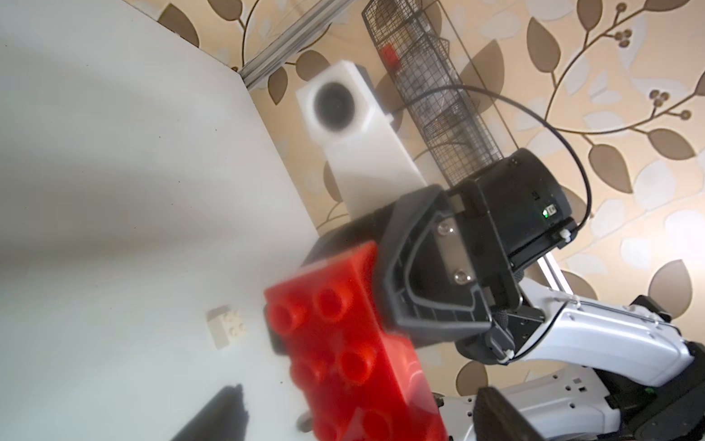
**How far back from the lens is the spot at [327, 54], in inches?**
29.2 inches

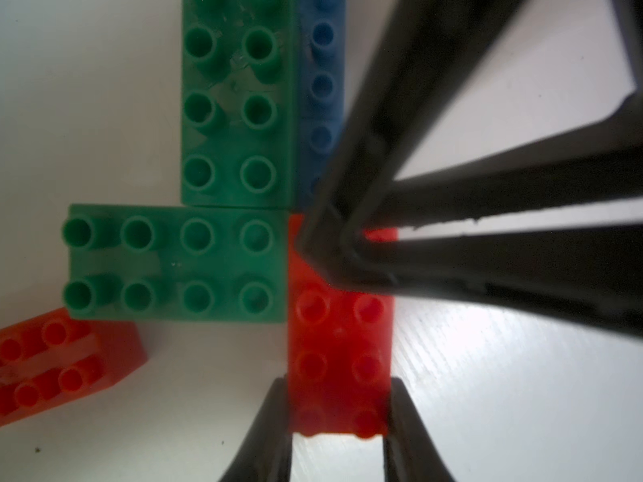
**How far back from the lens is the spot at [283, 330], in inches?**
4.6 inches

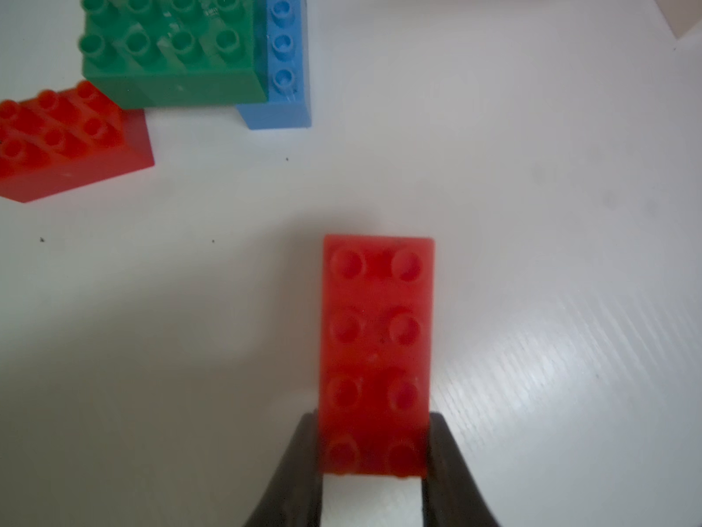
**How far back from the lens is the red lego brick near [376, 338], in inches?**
3.4 inches

